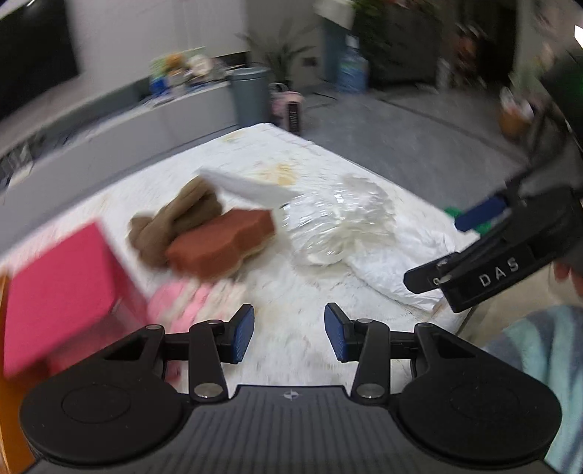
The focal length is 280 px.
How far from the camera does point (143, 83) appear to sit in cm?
145.6

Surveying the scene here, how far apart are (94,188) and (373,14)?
2675 millimetres

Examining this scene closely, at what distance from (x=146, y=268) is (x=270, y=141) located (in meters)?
0.36

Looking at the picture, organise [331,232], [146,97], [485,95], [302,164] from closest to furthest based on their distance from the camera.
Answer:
[331,232] < [302,164] < [146,97] < [485,95]

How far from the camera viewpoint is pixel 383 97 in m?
2.20

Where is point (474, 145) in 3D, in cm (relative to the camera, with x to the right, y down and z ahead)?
(121.3, -61.3, 147.1)

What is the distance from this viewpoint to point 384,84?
2.39m

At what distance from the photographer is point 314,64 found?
2.13 meters

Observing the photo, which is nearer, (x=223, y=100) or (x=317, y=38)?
(x=223, y=100)

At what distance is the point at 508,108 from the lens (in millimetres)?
1552

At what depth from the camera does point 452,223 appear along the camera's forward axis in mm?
333

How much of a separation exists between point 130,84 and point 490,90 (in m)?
4.93

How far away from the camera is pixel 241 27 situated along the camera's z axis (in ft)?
5.17

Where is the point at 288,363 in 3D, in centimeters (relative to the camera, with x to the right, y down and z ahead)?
(-0.2, 10.4, 21.3)

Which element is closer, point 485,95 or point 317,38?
point 317,38

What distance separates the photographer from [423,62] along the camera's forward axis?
248.4 centimetres

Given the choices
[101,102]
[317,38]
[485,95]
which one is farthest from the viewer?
[485,95]

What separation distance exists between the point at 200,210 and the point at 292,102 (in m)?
1.33

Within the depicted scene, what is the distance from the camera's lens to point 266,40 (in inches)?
68.83

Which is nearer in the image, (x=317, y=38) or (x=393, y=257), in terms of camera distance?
(x=393, y=257)

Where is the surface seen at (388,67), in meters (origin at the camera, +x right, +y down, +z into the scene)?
(0.957, -1.684, 2.250)

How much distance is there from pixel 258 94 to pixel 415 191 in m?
1.07

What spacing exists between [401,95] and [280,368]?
108.45 inches
